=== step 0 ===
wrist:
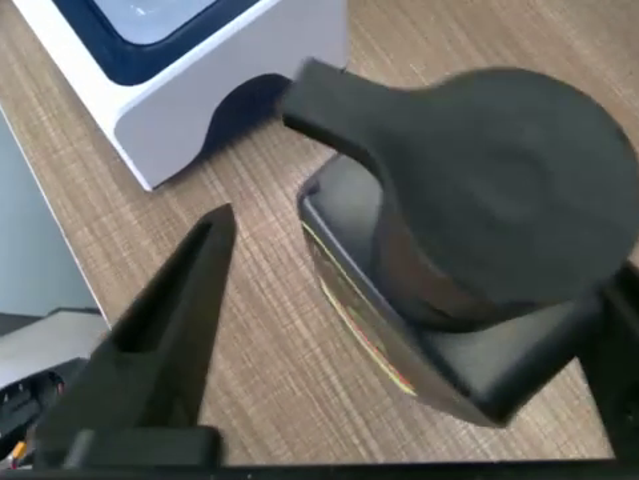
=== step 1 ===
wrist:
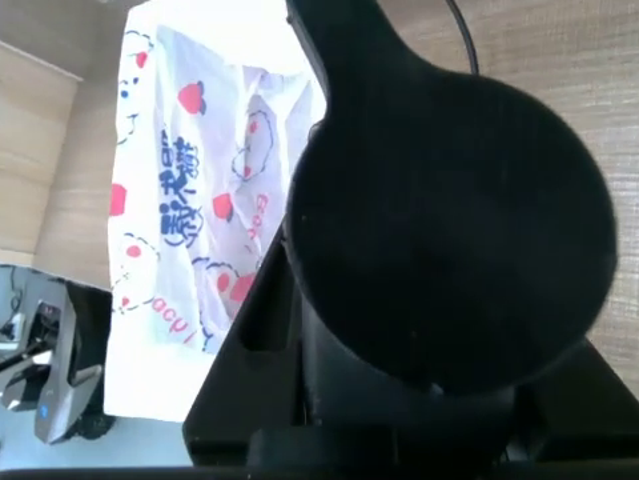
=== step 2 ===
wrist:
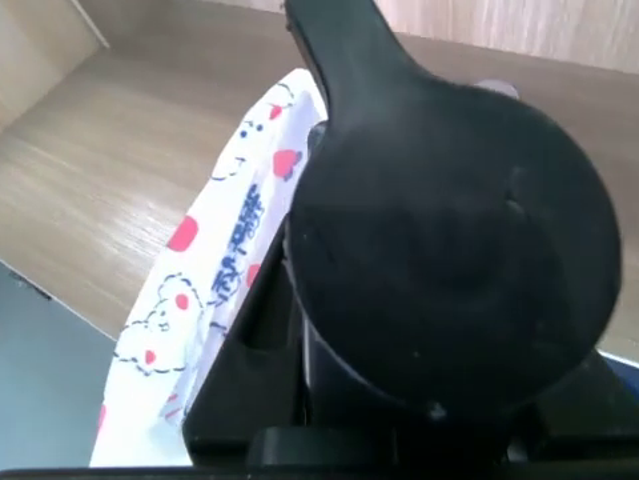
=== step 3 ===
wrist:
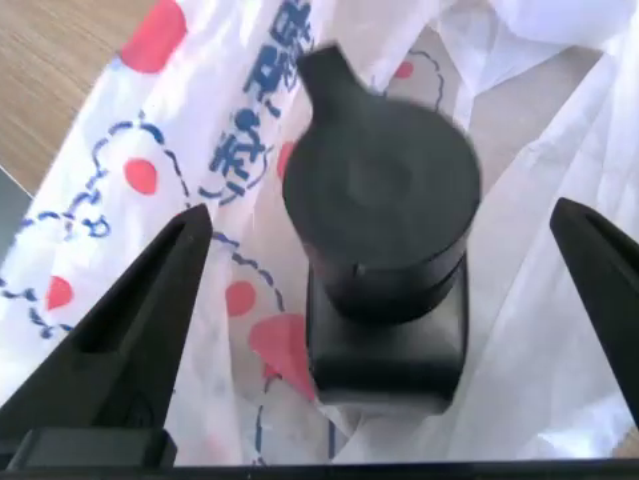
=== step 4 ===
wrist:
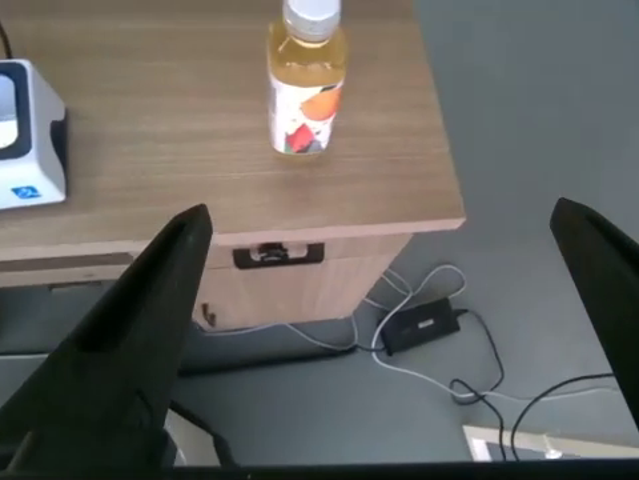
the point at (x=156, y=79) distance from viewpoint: 46.5 centimetres
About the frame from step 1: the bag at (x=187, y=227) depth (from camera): 39.7 centimetres
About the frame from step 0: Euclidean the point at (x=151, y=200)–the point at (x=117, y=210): 1.4 centimetres
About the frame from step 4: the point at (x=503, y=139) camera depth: 135.4 centimetres
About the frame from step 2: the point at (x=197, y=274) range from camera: 30.4 centimetres
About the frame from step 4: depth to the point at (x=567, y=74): 147.8 centimetres
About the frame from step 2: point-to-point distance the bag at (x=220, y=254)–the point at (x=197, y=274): 2.8 centimetres
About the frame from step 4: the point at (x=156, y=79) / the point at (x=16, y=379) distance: 86.5 centimetres
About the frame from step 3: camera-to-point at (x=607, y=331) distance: 9.2 centimetres
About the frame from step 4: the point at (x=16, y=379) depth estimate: 99.1 centimetres
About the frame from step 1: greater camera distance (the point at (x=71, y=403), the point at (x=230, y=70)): the point at (x=71, y=403)
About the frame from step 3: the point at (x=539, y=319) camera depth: 14.9 centimetres
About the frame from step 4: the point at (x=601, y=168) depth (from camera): 135.6 centimetres
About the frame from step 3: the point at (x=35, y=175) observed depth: 27.7 centimetres
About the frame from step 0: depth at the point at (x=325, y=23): 15.4 centimetres
